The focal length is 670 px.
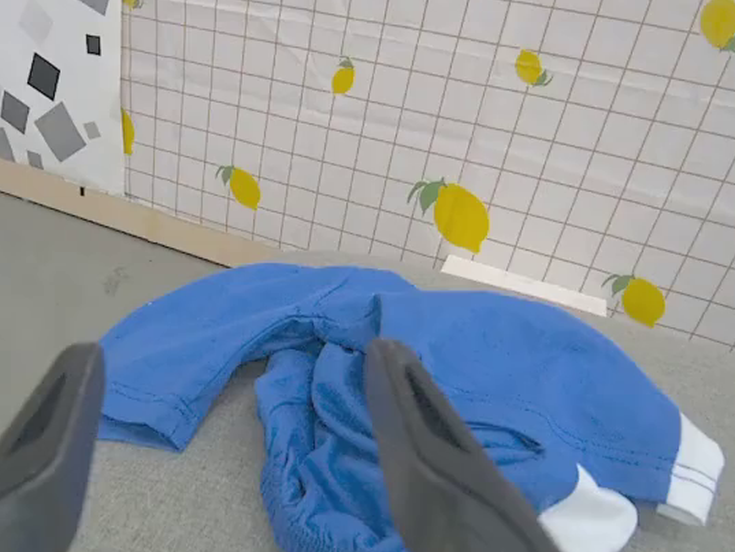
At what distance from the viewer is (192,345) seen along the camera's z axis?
342 mm

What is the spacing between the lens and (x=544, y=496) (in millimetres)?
286

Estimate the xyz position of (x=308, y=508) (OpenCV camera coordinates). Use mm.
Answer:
(-23, 92, 267)

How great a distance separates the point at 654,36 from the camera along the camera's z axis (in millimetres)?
879

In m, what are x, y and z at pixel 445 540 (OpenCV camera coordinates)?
(0.010, 0.036, 0.094)

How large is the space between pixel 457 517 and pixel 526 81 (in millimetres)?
902

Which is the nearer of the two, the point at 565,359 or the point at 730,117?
the point at 565,359

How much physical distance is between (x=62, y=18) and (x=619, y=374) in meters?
1.05

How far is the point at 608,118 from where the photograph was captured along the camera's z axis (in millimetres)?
928

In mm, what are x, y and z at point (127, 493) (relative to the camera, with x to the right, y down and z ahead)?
(-107, 98, 287)

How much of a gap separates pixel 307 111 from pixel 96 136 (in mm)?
397

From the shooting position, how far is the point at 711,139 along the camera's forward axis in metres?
0.91

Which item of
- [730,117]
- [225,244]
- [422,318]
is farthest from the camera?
[225,244]

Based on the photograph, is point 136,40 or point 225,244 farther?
point 225,244

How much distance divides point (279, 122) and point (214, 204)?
0.19m

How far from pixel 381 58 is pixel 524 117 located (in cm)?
20.3

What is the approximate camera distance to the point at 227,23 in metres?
1.00

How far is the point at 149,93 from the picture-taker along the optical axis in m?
1.08

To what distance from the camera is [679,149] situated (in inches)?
36.35

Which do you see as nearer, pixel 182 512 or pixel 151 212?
pixel 182 512

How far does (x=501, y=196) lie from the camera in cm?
100.3

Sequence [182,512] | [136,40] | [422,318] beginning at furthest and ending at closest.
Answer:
[136,40]
[422,318]
[182,512]

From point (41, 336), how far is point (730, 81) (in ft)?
3.08
